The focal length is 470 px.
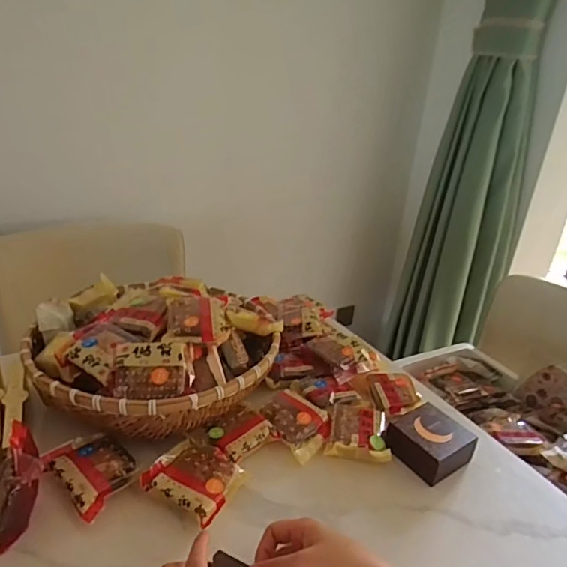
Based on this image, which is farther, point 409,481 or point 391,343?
point 391,343

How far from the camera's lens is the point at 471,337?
4.788ft

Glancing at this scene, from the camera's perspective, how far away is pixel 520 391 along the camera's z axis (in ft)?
3.183

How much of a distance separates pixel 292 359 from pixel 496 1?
3.824ft

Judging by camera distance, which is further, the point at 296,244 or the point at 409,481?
the point at 296,244

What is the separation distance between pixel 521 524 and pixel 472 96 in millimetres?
1147

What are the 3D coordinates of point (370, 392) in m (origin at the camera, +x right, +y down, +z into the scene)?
(0.135, 0.170, 0.731)

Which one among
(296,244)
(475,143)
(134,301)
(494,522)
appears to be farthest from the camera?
(296,244)

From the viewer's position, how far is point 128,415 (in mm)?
553

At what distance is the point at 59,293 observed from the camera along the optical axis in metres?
1.007

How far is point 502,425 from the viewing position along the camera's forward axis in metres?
0.832

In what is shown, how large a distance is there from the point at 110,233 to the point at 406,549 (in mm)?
851

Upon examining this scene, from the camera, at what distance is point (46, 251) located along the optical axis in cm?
98.1

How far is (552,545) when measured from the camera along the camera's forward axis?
20.95 inches

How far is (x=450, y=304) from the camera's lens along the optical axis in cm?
145.0

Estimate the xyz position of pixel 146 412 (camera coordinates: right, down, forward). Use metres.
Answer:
(-0.161, 0.152, 0.554)

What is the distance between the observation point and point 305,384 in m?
0.725

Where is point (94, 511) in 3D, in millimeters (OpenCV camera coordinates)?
(-205, 248, 510)

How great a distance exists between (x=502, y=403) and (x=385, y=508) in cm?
49.3

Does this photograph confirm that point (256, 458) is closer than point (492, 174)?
Yes

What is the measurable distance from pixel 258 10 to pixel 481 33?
0.829 meters

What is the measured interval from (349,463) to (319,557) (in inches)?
8.04

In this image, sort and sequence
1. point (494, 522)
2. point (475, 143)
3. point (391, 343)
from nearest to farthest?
1. point (494, 522)
2. point (475, 143)
3. point (391, 343)
